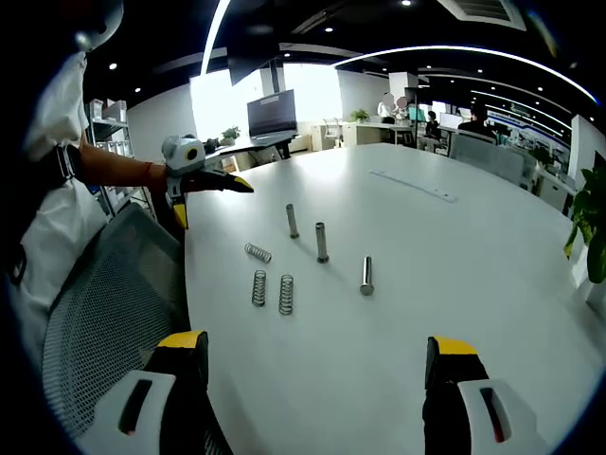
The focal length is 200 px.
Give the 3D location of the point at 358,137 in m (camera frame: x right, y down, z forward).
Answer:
(0.921, -2.101, 3.612)

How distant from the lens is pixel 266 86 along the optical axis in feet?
10.898

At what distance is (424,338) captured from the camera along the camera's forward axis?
0.543ft

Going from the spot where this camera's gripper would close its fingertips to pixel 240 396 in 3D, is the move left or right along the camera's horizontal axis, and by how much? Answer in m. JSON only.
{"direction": "left", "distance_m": 0.071}

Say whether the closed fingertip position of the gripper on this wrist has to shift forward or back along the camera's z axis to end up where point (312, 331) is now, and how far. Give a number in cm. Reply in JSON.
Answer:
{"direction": "forward", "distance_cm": 6.9}

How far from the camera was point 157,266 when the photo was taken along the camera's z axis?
10.62 inches

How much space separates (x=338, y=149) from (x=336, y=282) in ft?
3.005

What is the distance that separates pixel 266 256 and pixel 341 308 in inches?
5.45

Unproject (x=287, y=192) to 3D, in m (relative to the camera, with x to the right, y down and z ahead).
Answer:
(-0.067, -0.127, 0.512)

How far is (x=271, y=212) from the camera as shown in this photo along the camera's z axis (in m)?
0.425

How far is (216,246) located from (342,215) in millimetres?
246

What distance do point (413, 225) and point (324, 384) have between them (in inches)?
11.87

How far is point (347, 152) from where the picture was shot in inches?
35.22

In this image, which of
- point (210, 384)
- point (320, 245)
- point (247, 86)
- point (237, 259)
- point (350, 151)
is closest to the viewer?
point (210, 384)

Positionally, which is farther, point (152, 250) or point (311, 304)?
point (152, 250)

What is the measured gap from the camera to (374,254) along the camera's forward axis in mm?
282

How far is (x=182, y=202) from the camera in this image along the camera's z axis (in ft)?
0.948

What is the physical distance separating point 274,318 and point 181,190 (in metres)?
0.285

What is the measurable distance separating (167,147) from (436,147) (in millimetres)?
4728

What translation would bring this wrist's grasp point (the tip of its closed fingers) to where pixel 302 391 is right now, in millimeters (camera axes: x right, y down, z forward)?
(-13, 71, 15)

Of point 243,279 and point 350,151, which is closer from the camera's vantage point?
point 243,279

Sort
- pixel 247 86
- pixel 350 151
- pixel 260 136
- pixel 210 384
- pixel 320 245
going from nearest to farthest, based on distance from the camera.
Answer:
pixel 210 384, pixel 320 245, pixel 350 151, pixel 260 136, pixel 247 86

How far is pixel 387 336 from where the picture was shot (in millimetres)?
177

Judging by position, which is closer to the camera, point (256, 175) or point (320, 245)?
point (320, 245)

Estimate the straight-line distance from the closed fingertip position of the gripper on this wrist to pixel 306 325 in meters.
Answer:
0.081

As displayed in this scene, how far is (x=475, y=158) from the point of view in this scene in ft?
2.407

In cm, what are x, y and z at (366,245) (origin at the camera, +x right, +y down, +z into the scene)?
(8.3, 0.7, 30.0)
